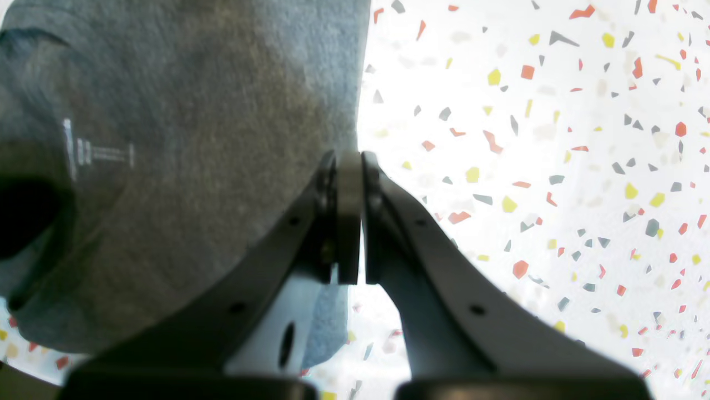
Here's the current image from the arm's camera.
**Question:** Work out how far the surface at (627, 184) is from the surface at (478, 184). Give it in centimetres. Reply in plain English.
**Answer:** The distance of the surface at (627, 184) from the surface at (478, 184) is about 12.1 centimetres.

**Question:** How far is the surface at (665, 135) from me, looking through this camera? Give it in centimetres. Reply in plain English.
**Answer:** From the lens, the surface at (665, 135) is about 23.3 centimetres away.

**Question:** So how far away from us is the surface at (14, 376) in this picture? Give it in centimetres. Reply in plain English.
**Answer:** The z-distance from the camera to the surface at (14, 376) is 19.7 centimetres.

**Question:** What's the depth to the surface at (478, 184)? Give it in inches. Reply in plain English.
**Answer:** The camera sees the surface at (478, 184) at a depth of 8.8 inches.

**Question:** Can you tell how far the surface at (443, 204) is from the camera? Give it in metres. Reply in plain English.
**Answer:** From the lens, the surface at (443, 204) is about 0.222 metres away.

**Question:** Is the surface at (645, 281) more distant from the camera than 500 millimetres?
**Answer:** nope

